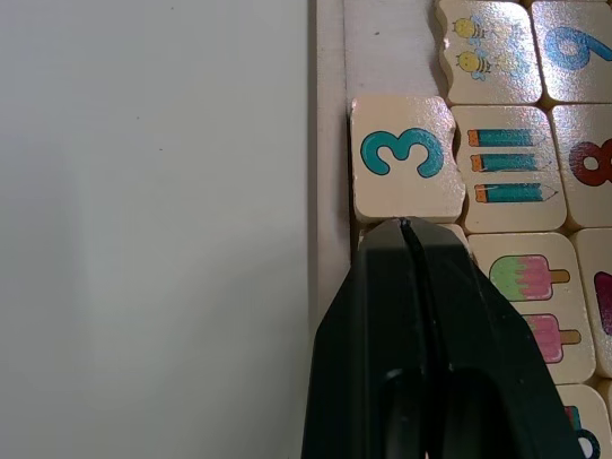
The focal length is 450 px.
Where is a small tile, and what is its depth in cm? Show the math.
Location: (408, 175)
Edge pixels: (352, 158), (453, 158)
Apparent size = 453 - 352 = 101 px
Real size ≈ 2.6 cm
Depth = focal length * real size / apparent size = 450 * 2.6 / 101 = 11.6 cm
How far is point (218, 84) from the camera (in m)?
0.125
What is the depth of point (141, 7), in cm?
13.2
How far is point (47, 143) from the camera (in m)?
0.116
